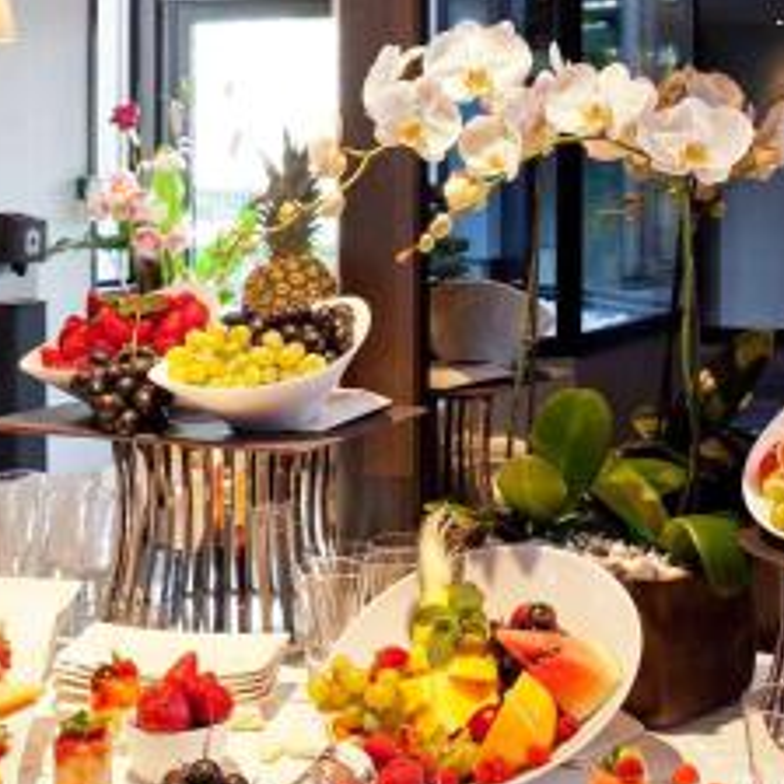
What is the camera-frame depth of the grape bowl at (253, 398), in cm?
213.7
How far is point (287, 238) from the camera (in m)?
2.330
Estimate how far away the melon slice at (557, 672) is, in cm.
170.4
